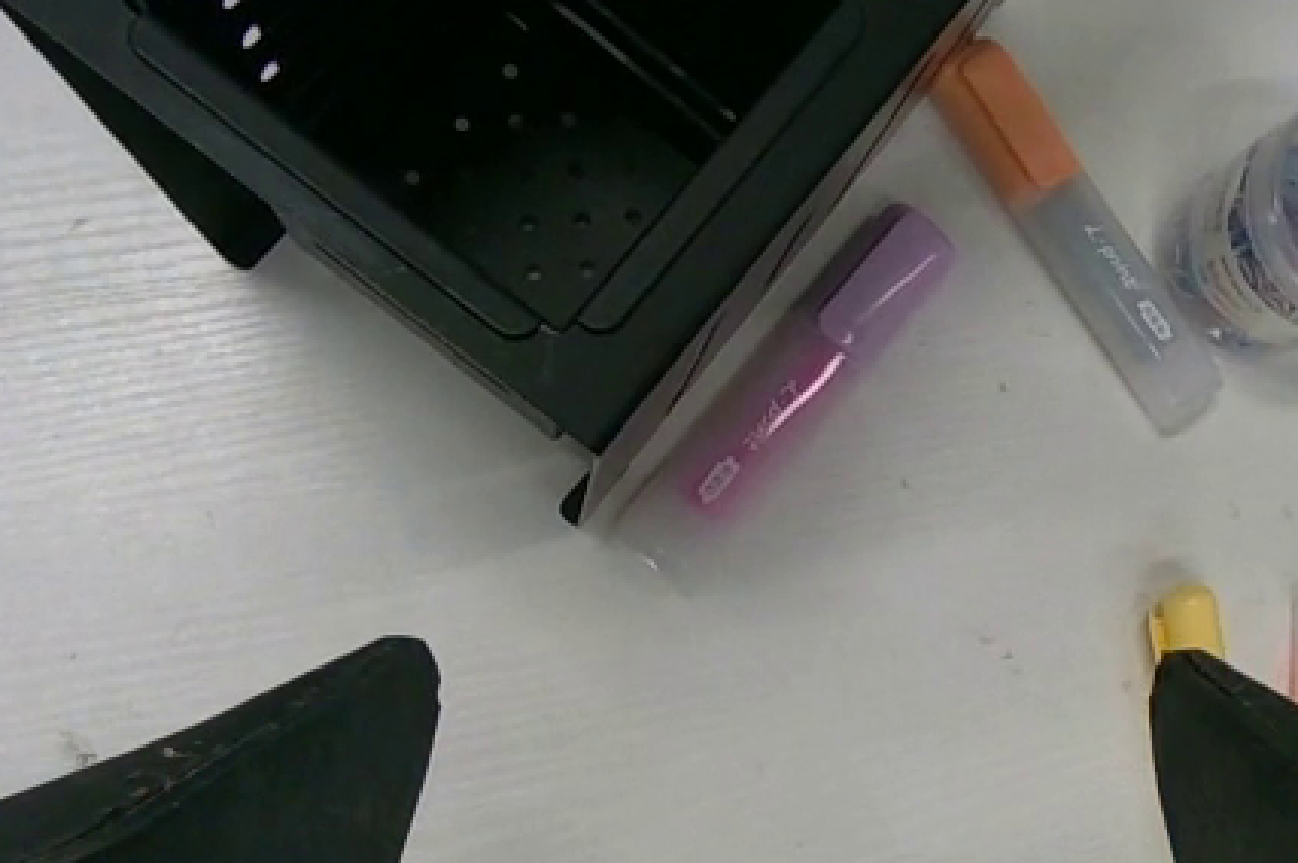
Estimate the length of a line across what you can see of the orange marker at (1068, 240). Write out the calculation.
Actual size ≈ 2.3 cm
Edge pixels: (1039, 260), (1110, 213)
Size in pixels = √((1110 − 1039)² + (260 − 213)²) = 85 px
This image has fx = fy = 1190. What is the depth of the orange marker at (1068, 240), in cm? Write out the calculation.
Distance = focal length × actual size ÷ size in pixels = 1190 × 2.3 ÷ 85 = 32.2 cm
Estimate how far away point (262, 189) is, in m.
0.163
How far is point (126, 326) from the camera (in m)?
0.275
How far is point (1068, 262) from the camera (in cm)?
32.3
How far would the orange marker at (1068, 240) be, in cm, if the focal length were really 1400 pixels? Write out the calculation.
Distance = focal length × actual size ÷ size in pixels = 1400 × 2.3 ÷ 85 = 37.9 cm
